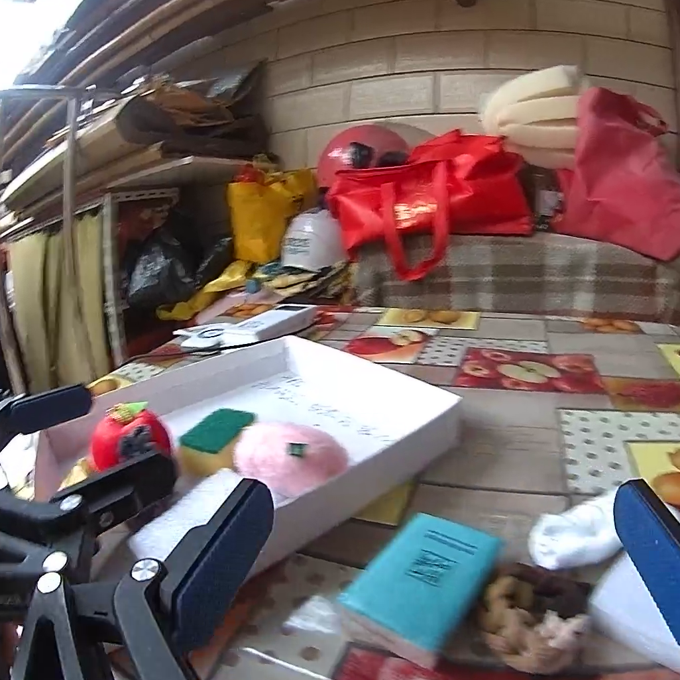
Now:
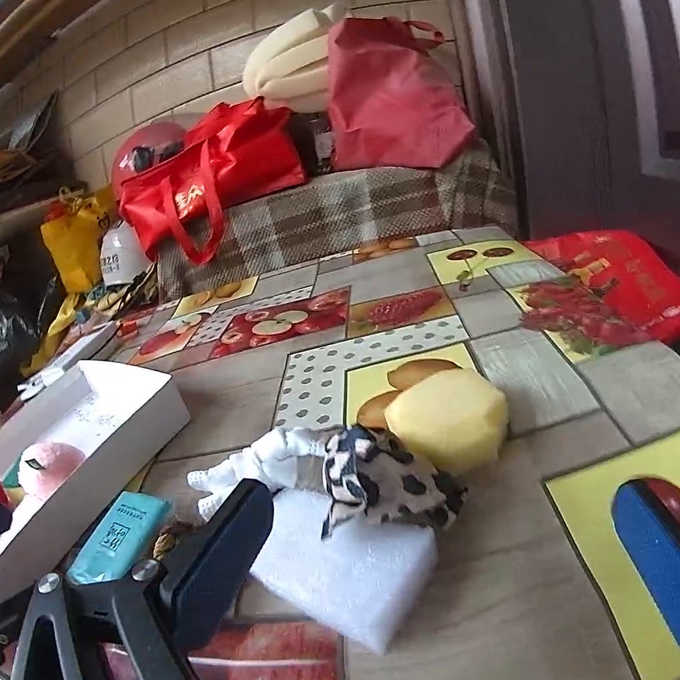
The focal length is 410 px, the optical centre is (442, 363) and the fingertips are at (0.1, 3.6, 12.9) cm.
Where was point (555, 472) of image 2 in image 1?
out of view
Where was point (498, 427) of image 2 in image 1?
out of view
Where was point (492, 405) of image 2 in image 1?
out of view
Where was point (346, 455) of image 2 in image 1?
out of view
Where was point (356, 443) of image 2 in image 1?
out of view
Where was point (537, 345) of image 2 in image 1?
out of view
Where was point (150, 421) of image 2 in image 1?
[428, 440]
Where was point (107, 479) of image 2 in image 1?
[367, 487]
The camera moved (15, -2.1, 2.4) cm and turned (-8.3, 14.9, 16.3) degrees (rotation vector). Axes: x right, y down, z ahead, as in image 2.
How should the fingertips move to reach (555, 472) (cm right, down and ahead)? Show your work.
Same point in image 1: out of view, so can't triangulate
Depth by eye ≈ 19.8 cm
Right of the camera ≈ 5.7 cm
Down from the camera ≈ 5.5 cm
From the fingertips = (right, down, depth) - fingertips = (5.7, 5.5, 19.8) - (0.1, 3.6, 12.9) = (5.6, 1.9, 6.9) cm
Between the fingers? no
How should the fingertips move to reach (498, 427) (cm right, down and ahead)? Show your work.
Same point in image 1: out of view, so can't triangulate
Depth by eye ≈ 20.6 cm
Right of the camera = (x - centre x) × depth / focal length = (498 - 442) × 20.6 / 410 = 2.8 cm
Down from the camera = (y - centre y) × depth / focal length = (427 - 363) × 20.6 / 410 = 3.2 cm
From the fingertips = (right, down, depth) - fingertips = (2.8, 3.2, 20.6) - (0.1, 3.6, 12.9) = (2.7, -0.4, 7.7) cm
Between the fingers? no
